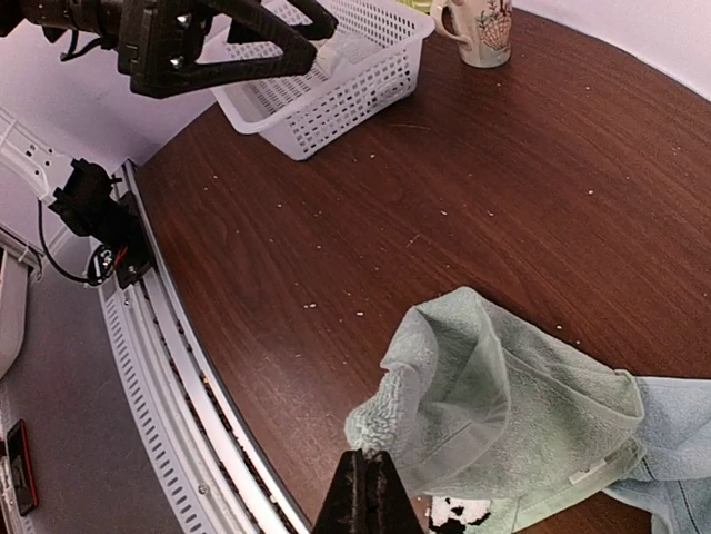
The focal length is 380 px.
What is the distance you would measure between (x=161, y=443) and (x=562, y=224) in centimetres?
47.5

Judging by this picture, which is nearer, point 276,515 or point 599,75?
point 276,515

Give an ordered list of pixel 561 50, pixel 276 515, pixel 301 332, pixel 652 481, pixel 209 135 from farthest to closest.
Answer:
pixel 209 135
pixel 561 50
pixel 301 332
pixel 276 515
pixel 652 481

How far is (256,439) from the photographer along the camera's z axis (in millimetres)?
322

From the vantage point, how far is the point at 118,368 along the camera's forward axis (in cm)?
40.2

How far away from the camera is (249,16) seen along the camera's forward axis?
135mm

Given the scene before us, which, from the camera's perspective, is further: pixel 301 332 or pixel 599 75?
pixel 599 75

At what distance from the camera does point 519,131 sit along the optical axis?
39.4cm

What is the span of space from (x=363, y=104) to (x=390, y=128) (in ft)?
0.15

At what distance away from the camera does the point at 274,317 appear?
37.5cm

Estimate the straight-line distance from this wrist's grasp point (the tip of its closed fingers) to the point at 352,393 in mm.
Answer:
233

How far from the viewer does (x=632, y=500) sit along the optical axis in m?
0.19

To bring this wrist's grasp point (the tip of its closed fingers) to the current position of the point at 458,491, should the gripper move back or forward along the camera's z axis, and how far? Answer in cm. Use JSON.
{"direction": "forward", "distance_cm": 12.2}

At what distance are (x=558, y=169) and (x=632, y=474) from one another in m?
0.30

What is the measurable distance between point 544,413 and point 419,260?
7.17 inches

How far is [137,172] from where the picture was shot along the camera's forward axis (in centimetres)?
59.7

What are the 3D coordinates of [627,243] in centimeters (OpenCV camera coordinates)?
(25.6, -2.1, 30.1)

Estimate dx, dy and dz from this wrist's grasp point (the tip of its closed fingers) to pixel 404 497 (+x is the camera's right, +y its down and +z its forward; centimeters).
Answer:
(0.7, -0.6, -2.5)

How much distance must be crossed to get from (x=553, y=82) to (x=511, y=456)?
44.7cm

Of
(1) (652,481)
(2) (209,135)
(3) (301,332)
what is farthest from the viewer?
(2) (209,135)

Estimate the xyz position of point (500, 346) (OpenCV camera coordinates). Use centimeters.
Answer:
(10.6, 6.2, 26.8)

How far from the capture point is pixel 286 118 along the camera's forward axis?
0.38m

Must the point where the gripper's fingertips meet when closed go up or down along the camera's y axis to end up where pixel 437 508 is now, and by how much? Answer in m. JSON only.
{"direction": "down", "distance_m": 0.122}

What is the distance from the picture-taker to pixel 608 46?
0.42 m

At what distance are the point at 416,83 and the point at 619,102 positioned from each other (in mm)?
273

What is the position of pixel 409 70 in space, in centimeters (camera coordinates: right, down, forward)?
(5.9, -23.7, 41.8)

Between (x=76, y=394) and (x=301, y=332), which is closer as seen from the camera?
(x=301, y=332)
